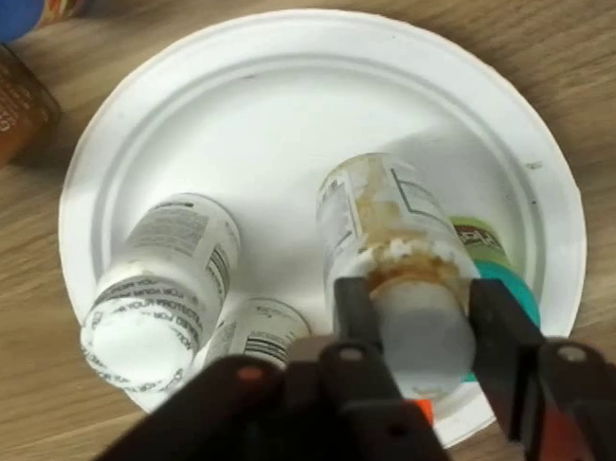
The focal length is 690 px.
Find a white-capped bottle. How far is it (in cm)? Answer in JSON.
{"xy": [164, 285], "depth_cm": 23.8}
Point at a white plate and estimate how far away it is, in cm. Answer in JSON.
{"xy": [290, 89], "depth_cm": 27.2}
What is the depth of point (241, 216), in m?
0.30
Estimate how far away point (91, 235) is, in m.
0.29
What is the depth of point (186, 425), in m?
0.10
